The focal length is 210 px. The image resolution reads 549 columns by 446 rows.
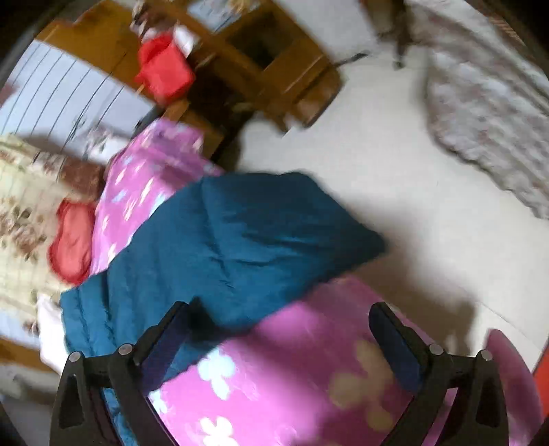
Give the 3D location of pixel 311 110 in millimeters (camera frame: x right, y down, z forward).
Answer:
(139, -510, 696)

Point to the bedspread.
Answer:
(292, 377)

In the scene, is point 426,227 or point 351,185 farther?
point 351,185

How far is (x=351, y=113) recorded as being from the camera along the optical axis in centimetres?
62.8

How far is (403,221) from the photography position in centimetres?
44.8

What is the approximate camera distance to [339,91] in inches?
27.29

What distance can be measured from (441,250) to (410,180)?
20.2 centimetres

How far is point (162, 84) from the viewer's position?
51.7 centimetres

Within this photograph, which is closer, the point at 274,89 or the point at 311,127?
the point at 274,89

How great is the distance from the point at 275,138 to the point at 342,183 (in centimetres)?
39.3

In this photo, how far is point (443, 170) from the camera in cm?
40.8

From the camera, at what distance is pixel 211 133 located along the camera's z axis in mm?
727

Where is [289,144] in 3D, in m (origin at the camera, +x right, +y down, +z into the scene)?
(0.053, -0.372, 0.743)

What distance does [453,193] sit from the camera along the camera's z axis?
0.383 metres

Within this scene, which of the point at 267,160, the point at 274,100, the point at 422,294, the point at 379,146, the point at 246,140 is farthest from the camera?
the point at 246,140

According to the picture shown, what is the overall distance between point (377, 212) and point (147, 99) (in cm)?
108.9

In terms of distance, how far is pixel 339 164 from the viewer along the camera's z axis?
598mm

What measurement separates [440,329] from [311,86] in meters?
0.875

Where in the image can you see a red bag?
(164, 71)
